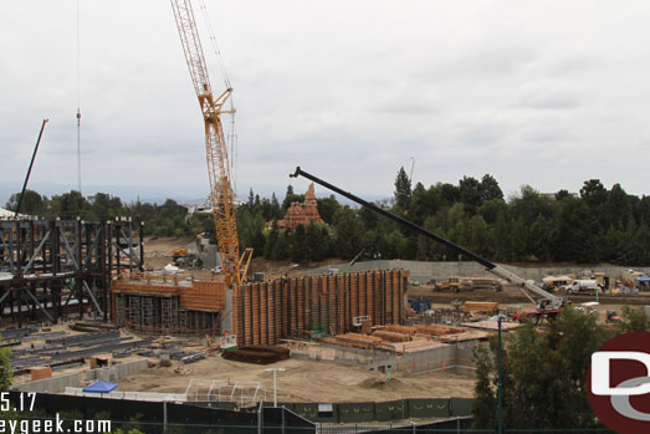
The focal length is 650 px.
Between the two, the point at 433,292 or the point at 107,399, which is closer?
the point at 107,399

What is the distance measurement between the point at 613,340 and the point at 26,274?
52.5 meters

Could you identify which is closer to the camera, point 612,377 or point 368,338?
point 612,377

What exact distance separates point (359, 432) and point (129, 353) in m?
23.6

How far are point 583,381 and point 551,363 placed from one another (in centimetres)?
130

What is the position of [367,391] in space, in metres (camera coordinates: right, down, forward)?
(2.13, 8.75, 33.04)

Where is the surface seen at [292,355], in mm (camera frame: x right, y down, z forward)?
(-2067, 8833, 42025)

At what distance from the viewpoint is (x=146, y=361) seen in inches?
1505

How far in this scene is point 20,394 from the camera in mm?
24365

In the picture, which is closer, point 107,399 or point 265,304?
point 107,399

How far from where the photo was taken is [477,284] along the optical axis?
251ft

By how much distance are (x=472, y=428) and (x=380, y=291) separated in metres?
30.6

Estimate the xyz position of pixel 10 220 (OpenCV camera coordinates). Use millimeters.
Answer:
(-28208, 334, 58724)

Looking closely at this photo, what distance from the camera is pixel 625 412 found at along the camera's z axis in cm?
1763

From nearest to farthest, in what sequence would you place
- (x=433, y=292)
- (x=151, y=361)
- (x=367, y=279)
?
(x=151, y=361) < (x=367, y=279) < (x=433, y=292)

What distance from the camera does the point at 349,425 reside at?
2473 cm

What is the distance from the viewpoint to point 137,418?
2341cm

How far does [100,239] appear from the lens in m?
62.0

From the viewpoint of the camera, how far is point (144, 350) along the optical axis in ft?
144

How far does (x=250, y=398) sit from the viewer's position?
30.3 m

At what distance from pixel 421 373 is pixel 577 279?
147 ft

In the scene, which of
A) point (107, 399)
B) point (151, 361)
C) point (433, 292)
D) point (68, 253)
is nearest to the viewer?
point (107, 399)

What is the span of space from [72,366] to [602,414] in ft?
101
